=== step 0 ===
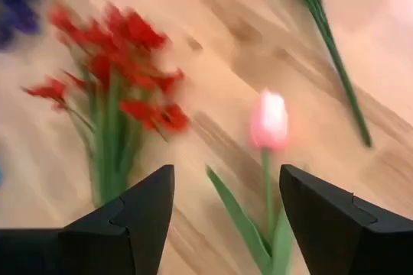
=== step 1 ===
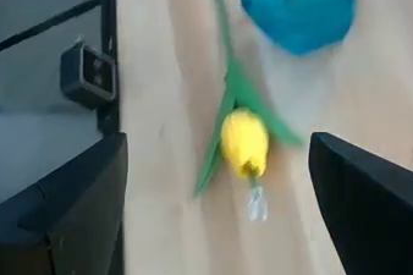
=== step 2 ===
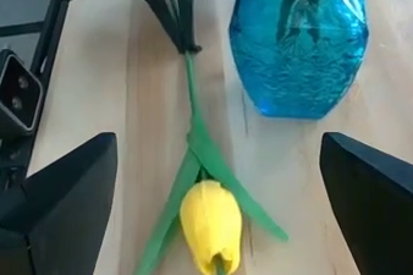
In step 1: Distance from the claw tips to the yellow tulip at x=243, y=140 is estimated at 6.3 inches.
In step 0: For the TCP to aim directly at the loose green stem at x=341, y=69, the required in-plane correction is 3.8 inches to the right and 1.4 inches up.
